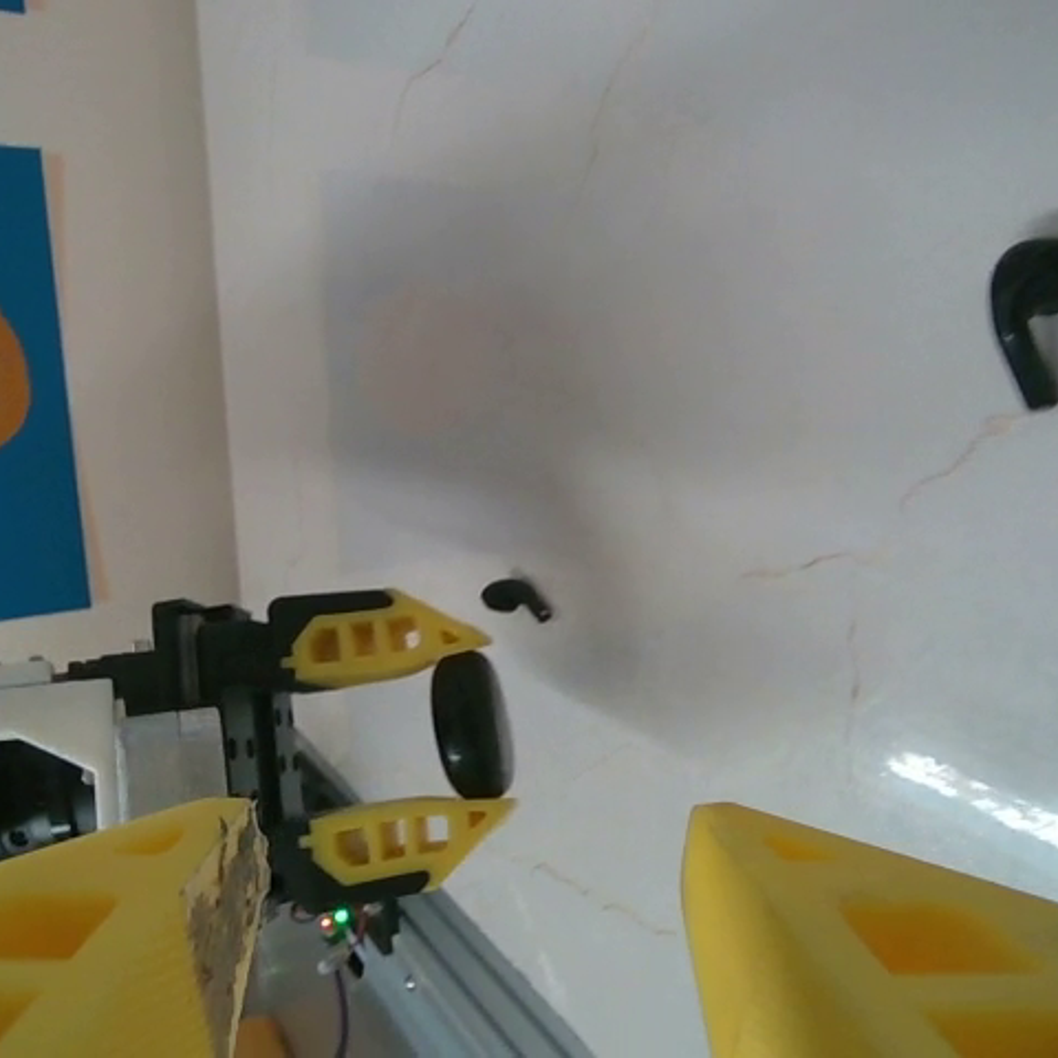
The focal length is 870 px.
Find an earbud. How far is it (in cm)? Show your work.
Pixel: (1041, 276)
Edge pixels: (1014, 379), (1053, 239)
Size in the image = sqrt((1053 - 1014)^2 + (379 - 239)^2) = 145 px
Actual size ≈ 2.6 cm
Depth = focal length * actual size / size in the image = 870 * 2.6 / 145 = 15.6 cm
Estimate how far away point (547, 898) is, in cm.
37.1
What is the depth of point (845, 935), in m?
0.063
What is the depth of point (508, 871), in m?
0.401
